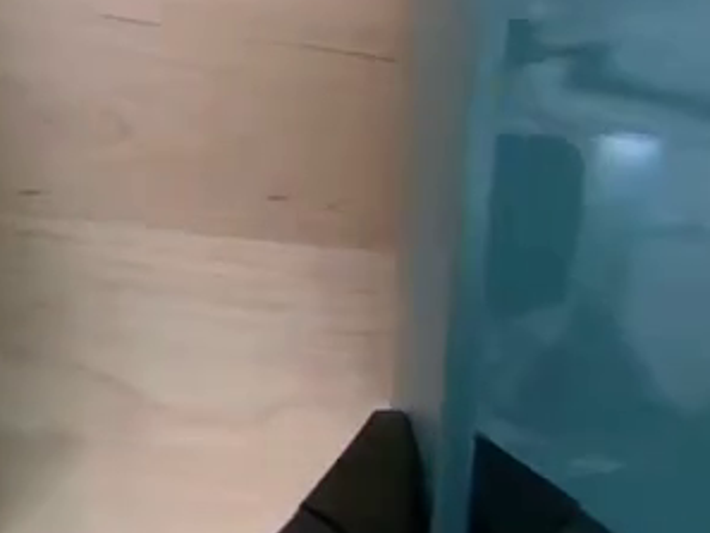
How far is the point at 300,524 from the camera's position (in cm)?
7.0

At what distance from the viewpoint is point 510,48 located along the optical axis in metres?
0.14

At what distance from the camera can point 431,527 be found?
8.3cm

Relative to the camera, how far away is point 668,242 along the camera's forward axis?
14.9 cm

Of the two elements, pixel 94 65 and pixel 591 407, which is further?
pixel 591 407

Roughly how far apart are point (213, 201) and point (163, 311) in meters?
0.03

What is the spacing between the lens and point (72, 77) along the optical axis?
13.8cm

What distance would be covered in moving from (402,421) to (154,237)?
7.1 centimetres

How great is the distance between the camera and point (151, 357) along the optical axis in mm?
155

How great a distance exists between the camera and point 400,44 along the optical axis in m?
0.14

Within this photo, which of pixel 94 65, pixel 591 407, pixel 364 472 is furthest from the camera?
pixel 591 407

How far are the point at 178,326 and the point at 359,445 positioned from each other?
0.239ft

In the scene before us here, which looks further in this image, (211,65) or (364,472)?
(211,65)

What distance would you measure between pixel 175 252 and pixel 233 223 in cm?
1.3

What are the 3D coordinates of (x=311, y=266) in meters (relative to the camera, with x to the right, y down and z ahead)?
(-0.009, 0.000, 0.151)

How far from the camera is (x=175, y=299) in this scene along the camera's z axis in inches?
5.98

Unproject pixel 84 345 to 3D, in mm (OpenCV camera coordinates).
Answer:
(-54, 16, 153)

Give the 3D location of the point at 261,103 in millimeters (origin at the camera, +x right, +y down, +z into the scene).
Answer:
(-17, -29, 141)

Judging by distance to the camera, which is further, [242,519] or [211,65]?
[242,519]

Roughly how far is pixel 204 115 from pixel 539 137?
0.06m

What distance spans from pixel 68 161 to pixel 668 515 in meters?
0.14

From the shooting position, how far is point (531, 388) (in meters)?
0.16

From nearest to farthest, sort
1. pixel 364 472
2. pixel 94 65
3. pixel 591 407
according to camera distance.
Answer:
pixel 364 472, pixel 94 65, pixel 591 407
